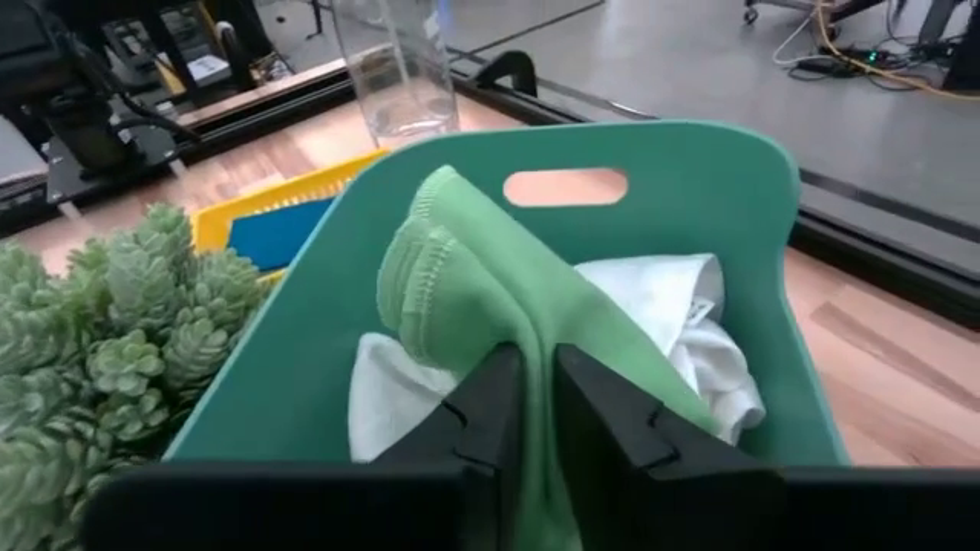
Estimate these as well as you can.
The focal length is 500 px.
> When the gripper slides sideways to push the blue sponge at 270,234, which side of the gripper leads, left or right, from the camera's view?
left
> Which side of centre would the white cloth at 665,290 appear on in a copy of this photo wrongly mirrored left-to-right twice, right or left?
right
